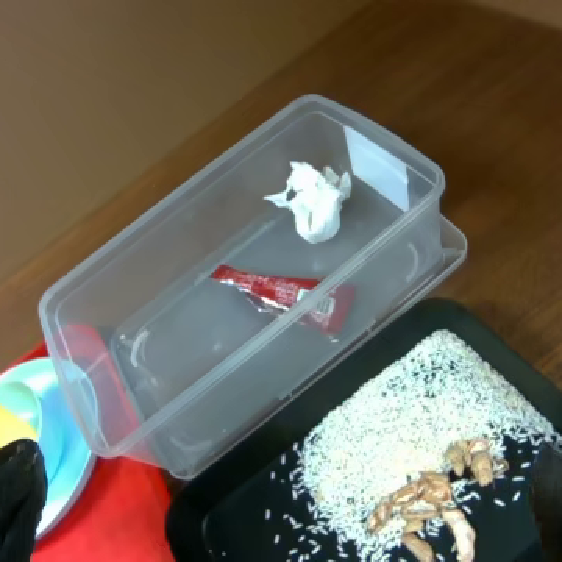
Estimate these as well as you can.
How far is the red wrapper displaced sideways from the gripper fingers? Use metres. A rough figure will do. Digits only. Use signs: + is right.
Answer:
-0.01
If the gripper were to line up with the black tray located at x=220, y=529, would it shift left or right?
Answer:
left
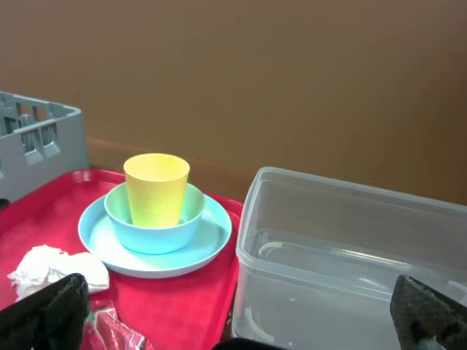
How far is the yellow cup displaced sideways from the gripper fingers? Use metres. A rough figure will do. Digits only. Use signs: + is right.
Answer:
-0.10
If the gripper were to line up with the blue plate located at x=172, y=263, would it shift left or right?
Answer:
left
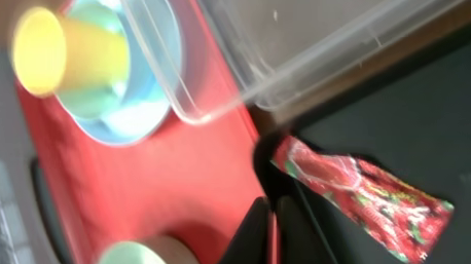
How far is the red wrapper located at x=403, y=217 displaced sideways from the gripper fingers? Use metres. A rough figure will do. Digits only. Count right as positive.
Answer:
0.10
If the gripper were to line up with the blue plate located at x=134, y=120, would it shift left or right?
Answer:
left
